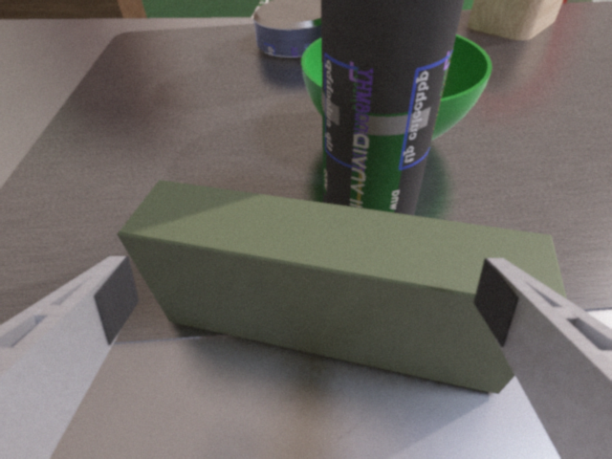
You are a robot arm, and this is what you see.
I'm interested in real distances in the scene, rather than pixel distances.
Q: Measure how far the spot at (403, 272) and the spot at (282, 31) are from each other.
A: 32.3 centimeters
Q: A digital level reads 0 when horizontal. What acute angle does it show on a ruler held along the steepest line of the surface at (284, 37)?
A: 90°
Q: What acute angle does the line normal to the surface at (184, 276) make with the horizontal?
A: 0°
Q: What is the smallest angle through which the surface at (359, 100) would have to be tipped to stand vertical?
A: 0°
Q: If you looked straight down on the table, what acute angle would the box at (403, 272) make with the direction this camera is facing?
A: 73°
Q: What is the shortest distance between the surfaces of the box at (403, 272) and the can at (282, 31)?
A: 26.6 centimeters
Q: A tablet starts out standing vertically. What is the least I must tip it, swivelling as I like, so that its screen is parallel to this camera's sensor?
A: 47°
